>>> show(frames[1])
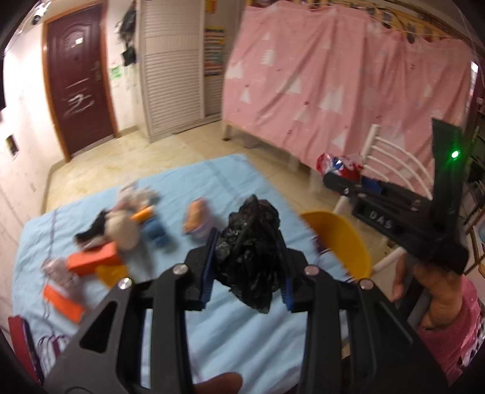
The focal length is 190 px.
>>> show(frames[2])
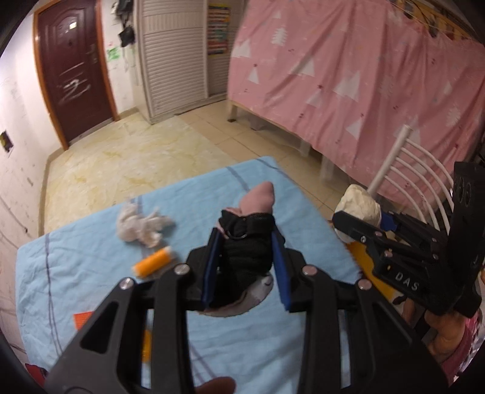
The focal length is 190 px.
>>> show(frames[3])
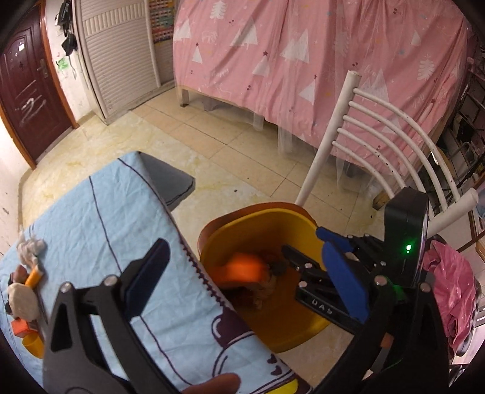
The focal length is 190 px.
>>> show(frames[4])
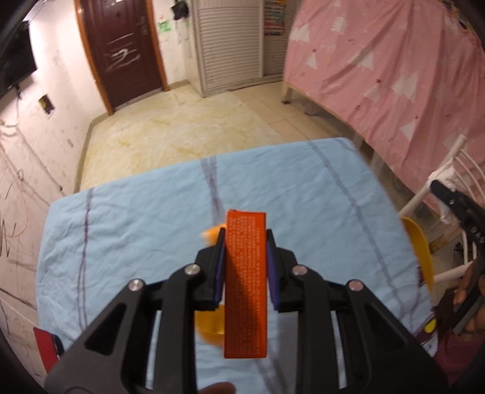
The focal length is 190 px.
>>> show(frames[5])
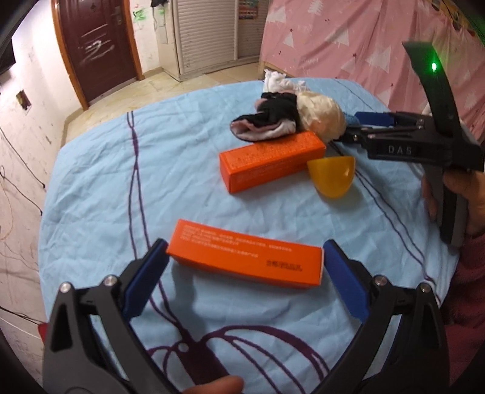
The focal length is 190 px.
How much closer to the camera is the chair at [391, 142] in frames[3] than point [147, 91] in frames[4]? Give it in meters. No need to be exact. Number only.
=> 1.7
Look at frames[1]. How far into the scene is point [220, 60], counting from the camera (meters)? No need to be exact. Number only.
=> 2.0
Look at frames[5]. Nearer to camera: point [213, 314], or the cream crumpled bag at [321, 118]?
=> point [213, 314]
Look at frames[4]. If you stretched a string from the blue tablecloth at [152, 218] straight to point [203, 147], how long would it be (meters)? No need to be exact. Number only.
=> 1.2
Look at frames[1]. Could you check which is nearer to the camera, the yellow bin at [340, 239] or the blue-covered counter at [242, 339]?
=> blue-covered counter
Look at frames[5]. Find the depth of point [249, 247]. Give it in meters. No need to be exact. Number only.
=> 0.1
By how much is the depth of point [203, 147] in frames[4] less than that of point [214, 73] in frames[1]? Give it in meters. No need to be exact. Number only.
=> 0.7
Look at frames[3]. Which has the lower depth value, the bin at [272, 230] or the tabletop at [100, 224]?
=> tabletop
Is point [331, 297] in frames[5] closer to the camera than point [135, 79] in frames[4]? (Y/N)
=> Y
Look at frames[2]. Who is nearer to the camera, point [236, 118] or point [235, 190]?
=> point [235, 190]
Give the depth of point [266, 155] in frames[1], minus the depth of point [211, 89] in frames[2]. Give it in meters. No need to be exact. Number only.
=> -0.3
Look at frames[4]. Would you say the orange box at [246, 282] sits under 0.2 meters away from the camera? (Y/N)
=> Y
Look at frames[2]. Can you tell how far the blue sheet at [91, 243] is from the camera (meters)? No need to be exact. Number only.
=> 0.2
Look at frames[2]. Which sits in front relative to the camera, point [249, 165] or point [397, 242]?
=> point [397, 242]
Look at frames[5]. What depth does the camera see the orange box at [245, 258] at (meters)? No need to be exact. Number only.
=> 0.1
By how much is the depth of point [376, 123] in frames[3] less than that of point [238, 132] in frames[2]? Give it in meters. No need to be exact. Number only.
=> 0.9
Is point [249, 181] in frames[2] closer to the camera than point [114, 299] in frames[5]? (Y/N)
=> N
